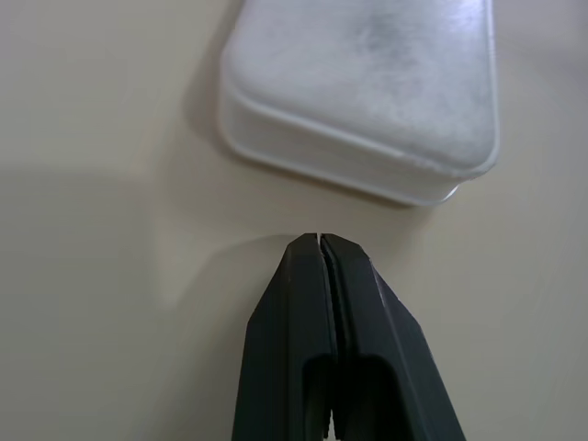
1. distance from camera to the box at (367, 92)? No need to be exact. Spell it out.
three inches
2. distance camera the point at (429, 139)
No need to be exact. Spell it out.
four inches
3. I'm trying to figure out if the point at (315, 323) or the point at (398, 92) is closer to the camera. Which?
the point at (315, 323)
4. Q: distance between the box at (367, 92) and the point at (315, 323)? No need to be exact. Spell it out.
two inches
5. Does the point at (355, 149) lie beyond 8.3 inches of the camera? Reply YES or NO.
NO
6. What depth does the camera see the point at (210, 246) at? No need to be exact. Spell it out.
four inches
